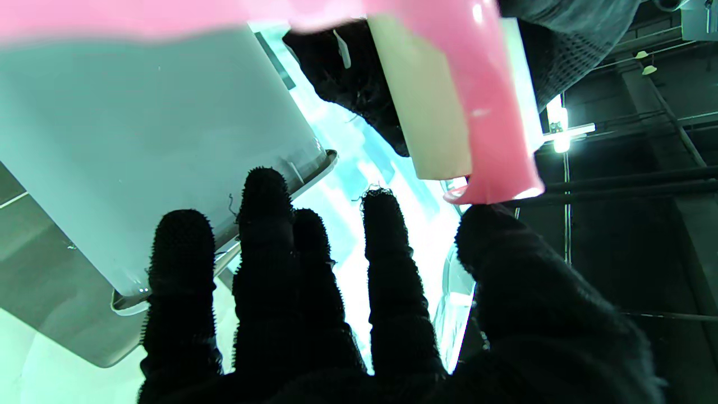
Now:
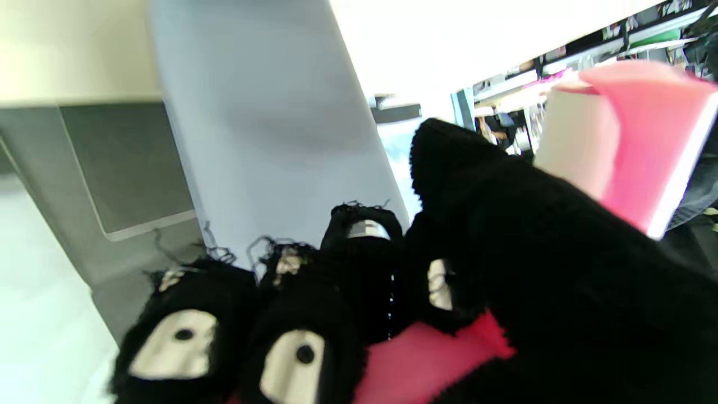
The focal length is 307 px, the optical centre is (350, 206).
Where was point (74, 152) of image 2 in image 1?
out of view
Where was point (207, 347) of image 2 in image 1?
moved
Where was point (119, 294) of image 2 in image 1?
[16, 281]
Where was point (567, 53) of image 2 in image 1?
out of view
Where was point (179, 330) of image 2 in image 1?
moved
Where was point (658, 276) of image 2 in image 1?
on the gripper
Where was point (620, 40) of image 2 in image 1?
out of view
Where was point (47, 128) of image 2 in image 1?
out of view
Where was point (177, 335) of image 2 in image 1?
moved
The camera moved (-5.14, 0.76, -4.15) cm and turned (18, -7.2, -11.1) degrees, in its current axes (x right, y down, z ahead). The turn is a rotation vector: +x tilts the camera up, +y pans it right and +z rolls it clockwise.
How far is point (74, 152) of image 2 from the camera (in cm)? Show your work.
Match in image 1: out of view, so can't triangulate
Depth ≈ 39.1 cm
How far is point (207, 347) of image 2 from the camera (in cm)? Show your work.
Match in image 1: it moved, so can't triangulate
Depth ≈ 6.6 cm
